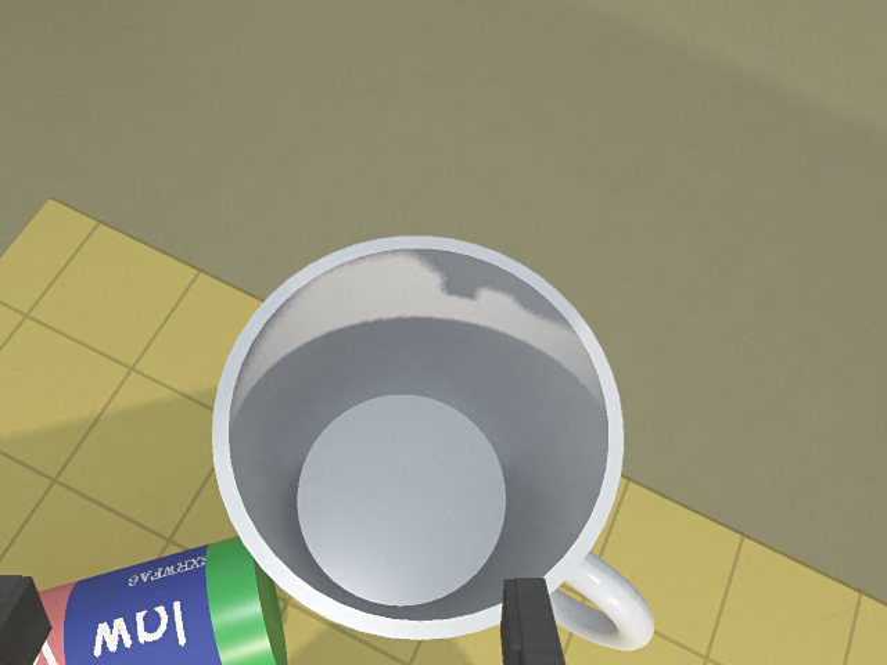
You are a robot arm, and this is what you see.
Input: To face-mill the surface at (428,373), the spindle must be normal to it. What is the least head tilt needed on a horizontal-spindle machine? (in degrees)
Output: 3 degrees
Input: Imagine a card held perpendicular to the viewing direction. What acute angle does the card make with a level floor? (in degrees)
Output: 22 degrees
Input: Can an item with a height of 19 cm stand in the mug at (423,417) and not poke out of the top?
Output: No
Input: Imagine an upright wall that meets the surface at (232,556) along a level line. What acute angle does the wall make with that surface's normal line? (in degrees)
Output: 43 degrees
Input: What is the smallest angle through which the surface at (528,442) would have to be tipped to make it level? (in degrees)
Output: 88 degrees
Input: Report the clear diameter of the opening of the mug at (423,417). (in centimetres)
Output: 9 cm
